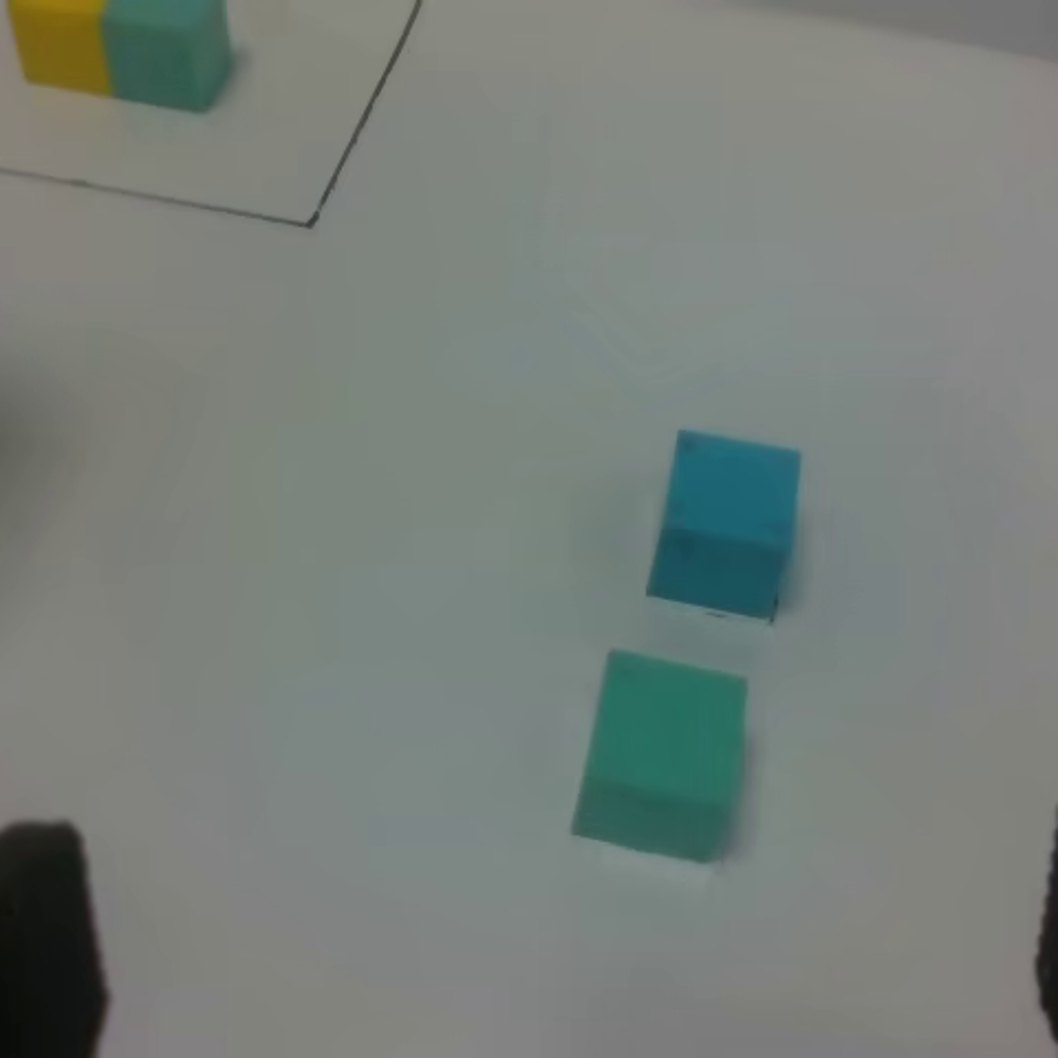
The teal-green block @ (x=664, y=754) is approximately 4.0 centimeters in width.
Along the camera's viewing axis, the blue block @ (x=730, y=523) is 39.6 centimeters out.
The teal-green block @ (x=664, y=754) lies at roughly 34.9 centimeters from the camera.
